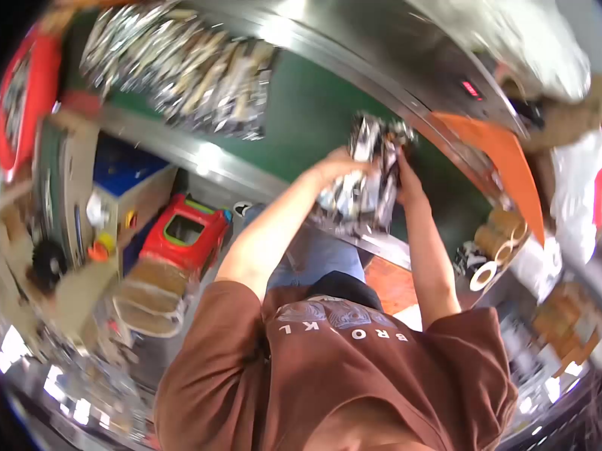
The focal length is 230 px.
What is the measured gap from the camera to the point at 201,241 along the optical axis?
1.046 meters

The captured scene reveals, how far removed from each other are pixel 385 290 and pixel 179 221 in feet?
4.172

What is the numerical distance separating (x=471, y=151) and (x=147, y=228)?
51.88 inches

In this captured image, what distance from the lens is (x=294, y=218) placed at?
0.381m

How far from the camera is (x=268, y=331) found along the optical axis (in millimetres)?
236

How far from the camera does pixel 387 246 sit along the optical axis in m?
0.691

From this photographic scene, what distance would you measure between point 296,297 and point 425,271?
0.270 metres

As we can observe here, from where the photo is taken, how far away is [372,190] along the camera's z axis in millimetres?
429

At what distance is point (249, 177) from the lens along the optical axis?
59.5 centimetres

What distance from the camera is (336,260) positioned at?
63.8 centimetres

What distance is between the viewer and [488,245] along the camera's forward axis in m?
0.607

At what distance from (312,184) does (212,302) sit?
25.1 cm

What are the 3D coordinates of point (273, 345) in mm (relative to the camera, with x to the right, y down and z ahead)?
(-29, 120, 208)

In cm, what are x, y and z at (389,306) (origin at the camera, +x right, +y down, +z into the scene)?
(34.5, 32.6, 83.2)

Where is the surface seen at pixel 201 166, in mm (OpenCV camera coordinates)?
(-264, -153, 552)

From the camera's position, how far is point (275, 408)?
5.55 inches
